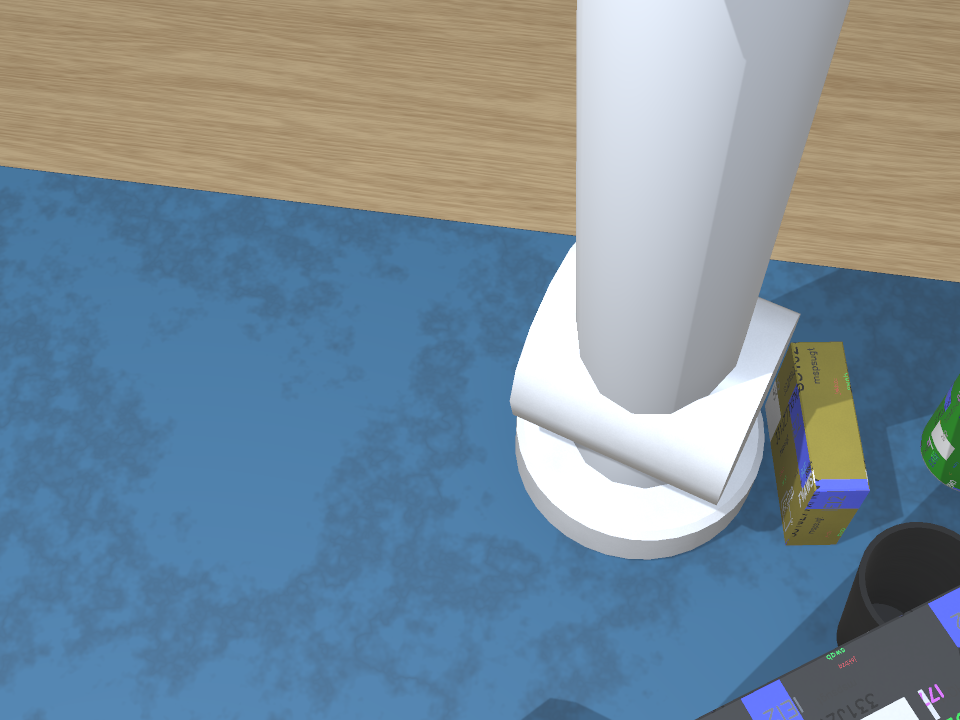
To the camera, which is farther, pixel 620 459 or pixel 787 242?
pixel 787 242

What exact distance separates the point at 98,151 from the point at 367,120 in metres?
0.409

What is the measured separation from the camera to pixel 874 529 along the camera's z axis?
0.728 metres

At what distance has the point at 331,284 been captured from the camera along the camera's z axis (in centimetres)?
80.8

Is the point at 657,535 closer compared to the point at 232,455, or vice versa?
the point at 657,535

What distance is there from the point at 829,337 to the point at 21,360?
1.595 feet

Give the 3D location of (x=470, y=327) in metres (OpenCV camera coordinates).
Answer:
(-0.006, -0.020, 0.793)

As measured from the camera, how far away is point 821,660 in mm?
388

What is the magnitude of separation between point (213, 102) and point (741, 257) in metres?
1.670

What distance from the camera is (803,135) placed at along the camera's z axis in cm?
41.9

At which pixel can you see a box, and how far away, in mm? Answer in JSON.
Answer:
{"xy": [815, 444], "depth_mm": 671}

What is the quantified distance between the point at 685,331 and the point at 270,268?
362 mm

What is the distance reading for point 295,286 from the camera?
2.649 feet

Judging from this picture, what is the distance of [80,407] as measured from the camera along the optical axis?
30.11 inches

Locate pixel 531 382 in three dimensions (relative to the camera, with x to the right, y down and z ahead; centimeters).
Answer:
(2.5, 1.1, 63.9)

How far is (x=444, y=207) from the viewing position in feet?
6.313

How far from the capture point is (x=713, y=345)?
21.64 inches

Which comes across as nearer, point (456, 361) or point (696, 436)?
point (696, 436)
